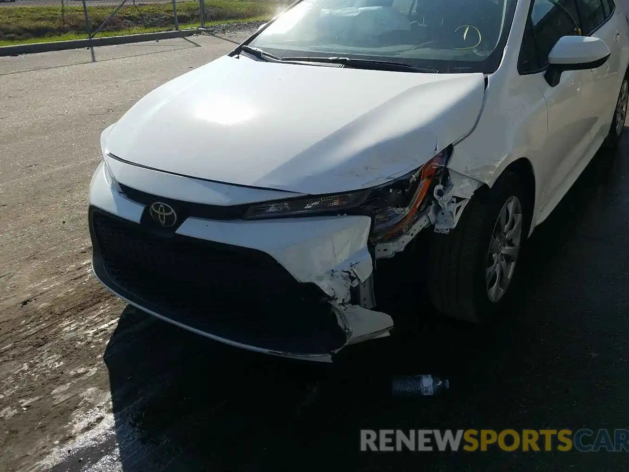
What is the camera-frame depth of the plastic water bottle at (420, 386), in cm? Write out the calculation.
Edges: (391, 385), (449, 385)
True span parallel to the image plane ≈ 23.9 cm
Apparent span = 449 - 391 = 58 px
Focal length ≈ 570 px
Distance = focal length * true span / apparent span = 570 * 23.9 / 58 = 234.9 cm
